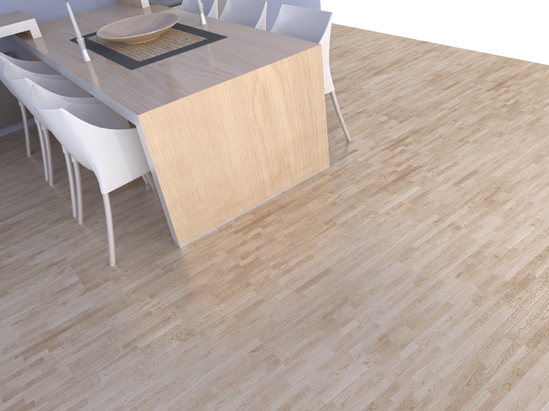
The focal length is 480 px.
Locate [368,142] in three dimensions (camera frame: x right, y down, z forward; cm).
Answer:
(59, -40, 296)

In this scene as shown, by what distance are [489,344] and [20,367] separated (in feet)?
5.81

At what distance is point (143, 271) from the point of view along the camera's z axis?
224cm

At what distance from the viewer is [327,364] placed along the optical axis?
5.58 feet

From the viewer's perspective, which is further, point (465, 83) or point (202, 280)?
point (465, 83)

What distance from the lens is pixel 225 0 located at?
4.41m

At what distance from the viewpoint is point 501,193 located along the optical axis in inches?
93.4

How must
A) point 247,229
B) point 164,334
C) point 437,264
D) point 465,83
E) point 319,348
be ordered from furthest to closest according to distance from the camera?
point 465,83, point 247,229, point 437,264, point 164,334, point 319,348

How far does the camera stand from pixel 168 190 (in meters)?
2.16

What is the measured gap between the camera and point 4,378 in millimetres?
1834

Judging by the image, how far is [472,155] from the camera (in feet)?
8.83

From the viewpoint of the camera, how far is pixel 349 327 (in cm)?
182

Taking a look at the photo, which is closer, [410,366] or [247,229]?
[410,366]

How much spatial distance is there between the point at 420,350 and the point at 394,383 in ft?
0.55

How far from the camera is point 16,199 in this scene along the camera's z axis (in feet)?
9.63

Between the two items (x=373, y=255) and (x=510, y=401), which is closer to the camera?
(x=510, y=401)

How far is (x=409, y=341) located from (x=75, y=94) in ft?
7.73

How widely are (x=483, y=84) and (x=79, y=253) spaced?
2925 millimetres

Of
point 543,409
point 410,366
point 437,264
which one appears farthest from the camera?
point 437,264

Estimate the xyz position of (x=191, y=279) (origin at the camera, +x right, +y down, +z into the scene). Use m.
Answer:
(-0.37, 0.34, 2.15)

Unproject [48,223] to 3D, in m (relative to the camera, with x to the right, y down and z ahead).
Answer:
(-1.27, 0.10, 2.68)

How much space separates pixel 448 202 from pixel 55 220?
2132 millimetres

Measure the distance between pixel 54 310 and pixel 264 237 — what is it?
1.00 m
